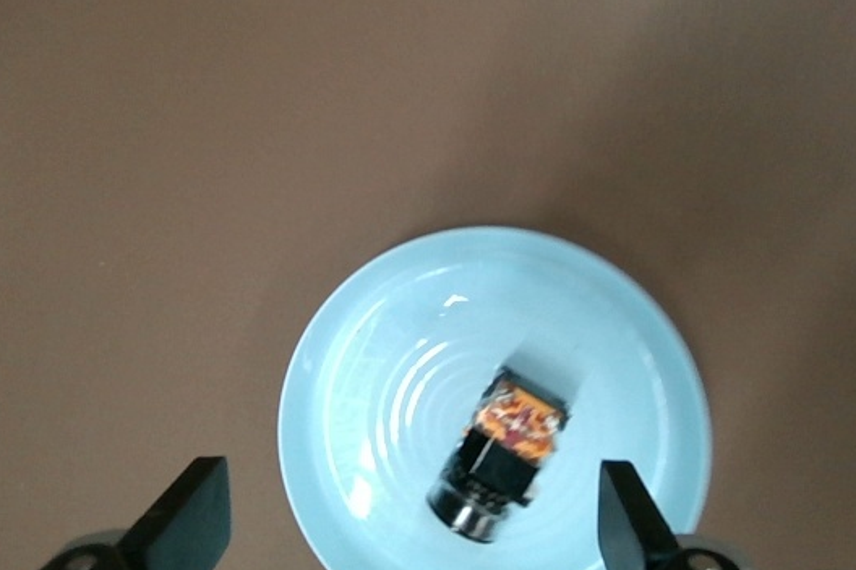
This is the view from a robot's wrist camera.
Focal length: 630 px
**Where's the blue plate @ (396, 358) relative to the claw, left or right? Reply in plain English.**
With the gripper as reference, the blue plate @ (396, 358) sits to the left.

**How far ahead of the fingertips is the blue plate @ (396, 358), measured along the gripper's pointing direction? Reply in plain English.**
Measured along the approach axis, the fingertips are short of the blue plate @ (396, 358) by 12.4cm.

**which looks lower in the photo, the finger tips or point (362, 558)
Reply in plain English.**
Point (362, 558) is lower in the photo.

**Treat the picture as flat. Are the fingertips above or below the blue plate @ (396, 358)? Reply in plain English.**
The fingertips appear below the blue plate @ (396, 358) in the picture.

